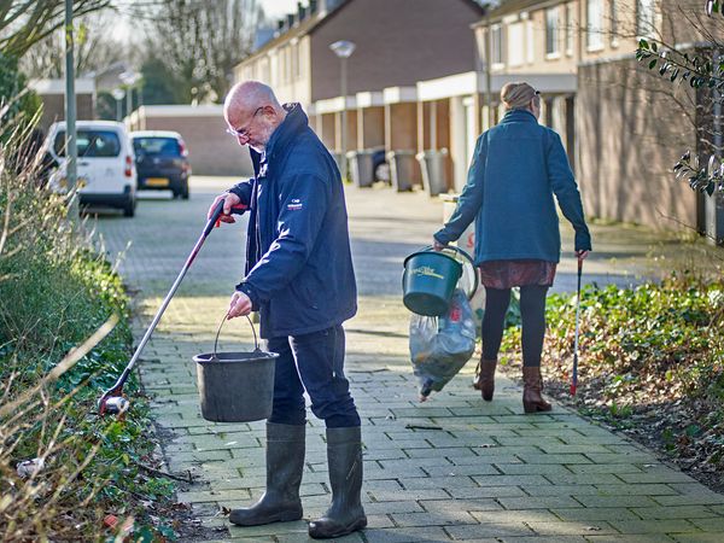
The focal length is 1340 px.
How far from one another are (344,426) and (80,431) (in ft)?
4.19

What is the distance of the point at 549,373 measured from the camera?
918cm

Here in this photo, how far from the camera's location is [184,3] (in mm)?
15785

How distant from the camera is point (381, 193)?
132ft

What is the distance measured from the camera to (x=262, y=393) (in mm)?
5150

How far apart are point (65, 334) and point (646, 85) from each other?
26.2ft

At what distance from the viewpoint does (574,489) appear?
6.00 metres

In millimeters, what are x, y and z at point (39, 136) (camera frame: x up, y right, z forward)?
(2315, -5554, 23166)

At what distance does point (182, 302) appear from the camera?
13.4 m

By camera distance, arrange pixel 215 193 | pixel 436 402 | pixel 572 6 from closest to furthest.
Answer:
pixel 436 402 → pixel 572 6 → pixel 215 193

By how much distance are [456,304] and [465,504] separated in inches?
92.0

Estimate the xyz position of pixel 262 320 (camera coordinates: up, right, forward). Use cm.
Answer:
(-20, -40, 541)

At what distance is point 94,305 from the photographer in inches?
378

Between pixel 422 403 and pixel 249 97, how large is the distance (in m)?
3.24

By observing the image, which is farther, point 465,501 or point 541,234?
point 541,234

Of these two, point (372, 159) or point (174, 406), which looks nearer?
point (174, 406)

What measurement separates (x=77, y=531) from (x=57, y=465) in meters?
0.58

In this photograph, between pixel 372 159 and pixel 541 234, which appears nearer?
pixel 541 234

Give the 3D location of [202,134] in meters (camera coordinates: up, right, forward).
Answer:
(6.86, -8.01, 67.36)

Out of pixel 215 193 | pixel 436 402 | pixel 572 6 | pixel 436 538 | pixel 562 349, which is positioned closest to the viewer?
pixel 436 538

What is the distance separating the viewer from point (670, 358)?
848cm

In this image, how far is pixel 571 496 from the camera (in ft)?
19.3

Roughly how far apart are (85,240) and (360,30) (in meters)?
47.9
